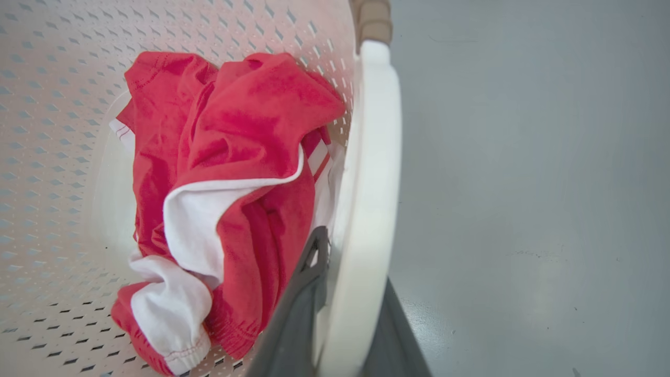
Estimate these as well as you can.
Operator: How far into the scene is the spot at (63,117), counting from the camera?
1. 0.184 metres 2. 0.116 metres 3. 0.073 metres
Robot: 1.
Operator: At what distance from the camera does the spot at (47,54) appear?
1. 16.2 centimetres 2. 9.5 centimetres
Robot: 1.
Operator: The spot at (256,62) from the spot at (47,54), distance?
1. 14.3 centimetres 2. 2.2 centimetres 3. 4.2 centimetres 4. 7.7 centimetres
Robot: 1.
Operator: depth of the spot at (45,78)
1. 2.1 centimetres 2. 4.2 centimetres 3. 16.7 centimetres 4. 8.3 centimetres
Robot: 3.
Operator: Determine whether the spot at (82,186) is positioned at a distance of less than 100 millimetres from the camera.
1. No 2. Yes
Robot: 1.
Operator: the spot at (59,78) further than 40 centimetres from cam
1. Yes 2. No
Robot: 2.
